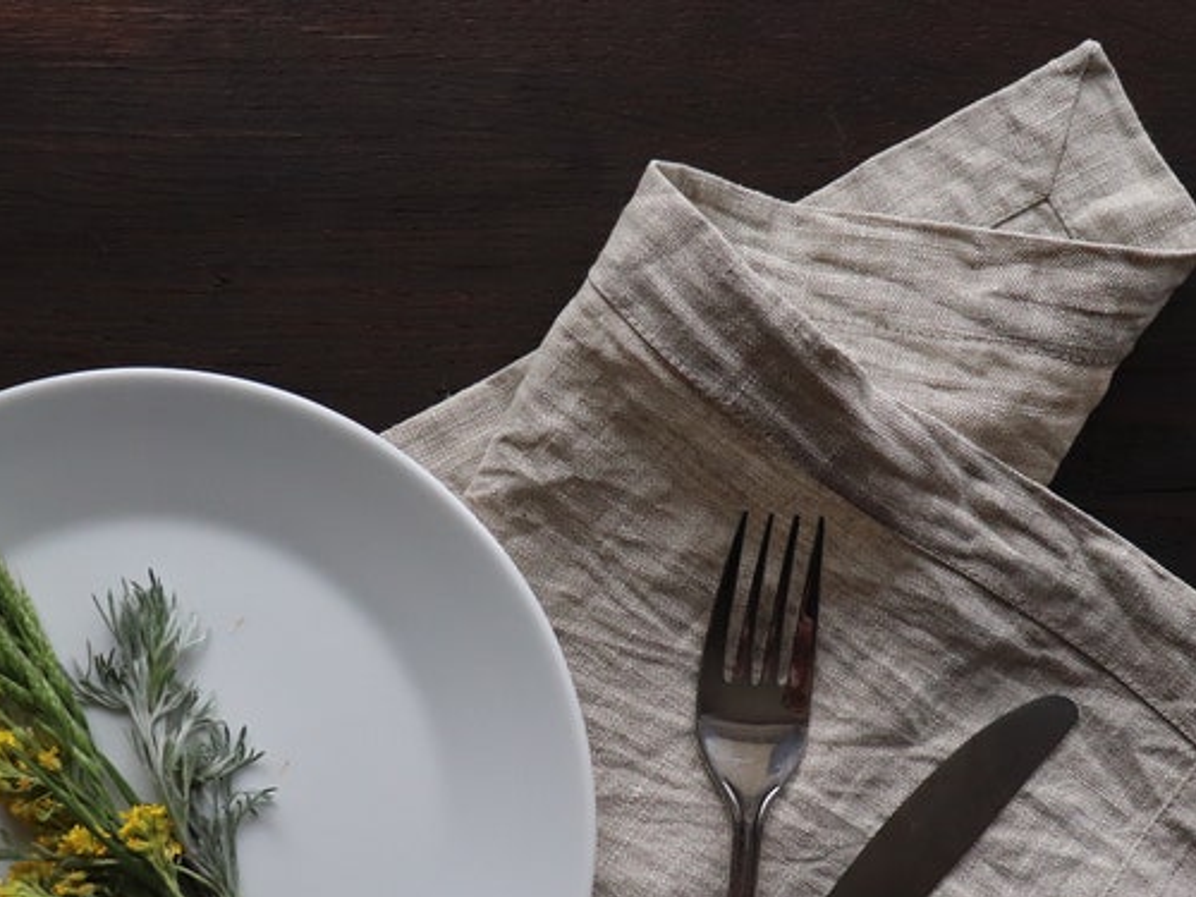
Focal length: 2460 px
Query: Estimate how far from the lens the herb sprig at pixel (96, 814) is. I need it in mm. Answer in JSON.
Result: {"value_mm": 558}
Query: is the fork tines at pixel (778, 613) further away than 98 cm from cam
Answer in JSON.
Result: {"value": false}
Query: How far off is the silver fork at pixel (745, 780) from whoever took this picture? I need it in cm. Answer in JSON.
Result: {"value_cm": 58.8}
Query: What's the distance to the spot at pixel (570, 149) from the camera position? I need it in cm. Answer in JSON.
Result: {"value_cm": 61.1}
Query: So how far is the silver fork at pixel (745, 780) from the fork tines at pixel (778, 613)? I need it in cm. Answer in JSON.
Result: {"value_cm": 4.1}
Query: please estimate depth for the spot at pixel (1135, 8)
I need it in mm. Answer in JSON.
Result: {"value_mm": 620}
